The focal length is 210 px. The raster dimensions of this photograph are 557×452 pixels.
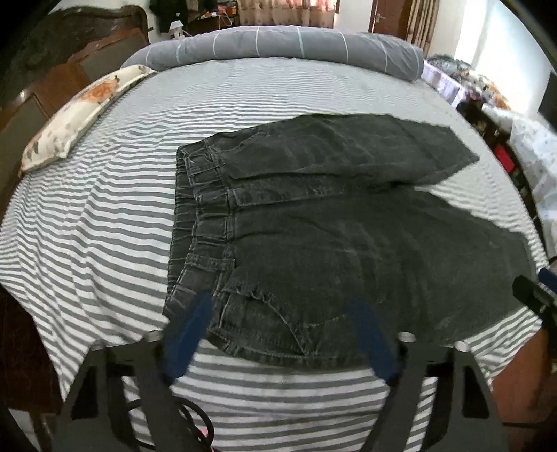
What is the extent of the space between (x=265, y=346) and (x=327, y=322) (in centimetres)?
7.1

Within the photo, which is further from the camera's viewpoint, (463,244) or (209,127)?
(209,127)

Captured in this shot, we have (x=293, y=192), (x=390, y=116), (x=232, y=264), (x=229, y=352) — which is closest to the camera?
(x=229, y=352)

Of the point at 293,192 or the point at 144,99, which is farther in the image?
the point at 144,99

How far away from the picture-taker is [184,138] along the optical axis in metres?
0.359

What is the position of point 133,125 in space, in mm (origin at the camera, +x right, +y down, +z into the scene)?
(-377, -283, 404)

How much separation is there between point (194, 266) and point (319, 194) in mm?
188

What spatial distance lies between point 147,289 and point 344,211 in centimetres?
27.5

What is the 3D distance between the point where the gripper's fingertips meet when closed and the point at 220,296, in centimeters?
11.1

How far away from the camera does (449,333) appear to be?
8.19 inches

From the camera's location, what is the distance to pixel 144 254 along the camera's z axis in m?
0.242

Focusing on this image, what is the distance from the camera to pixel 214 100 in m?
0.444

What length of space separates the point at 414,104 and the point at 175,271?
0.849 meters

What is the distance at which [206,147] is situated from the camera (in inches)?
13.09

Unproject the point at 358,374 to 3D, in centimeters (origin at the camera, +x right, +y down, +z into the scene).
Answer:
(9.1, 16.1, 19.6)

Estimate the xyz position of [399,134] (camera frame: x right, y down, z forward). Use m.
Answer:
(0.276, -0.232, 0.398)

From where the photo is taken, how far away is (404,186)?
1.002 feet

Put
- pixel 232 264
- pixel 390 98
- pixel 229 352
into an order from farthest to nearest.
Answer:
1. pixel 390 98
2. pixel 232 264
3. pixel 229 352

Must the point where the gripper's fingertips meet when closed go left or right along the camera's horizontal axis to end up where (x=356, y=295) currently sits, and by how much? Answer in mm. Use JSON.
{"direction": "right", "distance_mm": 88}

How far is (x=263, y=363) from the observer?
0.646 feet

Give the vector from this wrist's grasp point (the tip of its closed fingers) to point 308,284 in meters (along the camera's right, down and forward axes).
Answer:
(0.033, 0.020, 0.100)

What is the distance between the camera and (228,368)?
193mm

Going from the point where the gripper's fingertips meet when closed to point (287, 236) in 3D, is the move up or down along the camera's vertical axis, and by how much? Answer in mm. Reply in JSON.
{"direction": "up", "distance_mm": 33}

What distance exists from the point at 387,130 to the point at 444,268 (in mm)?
324

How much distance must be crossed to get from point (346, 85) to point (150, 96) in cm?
63.7

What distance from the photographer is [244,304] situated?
0.214 metres

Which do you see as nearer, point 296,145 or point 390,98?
point 296,145
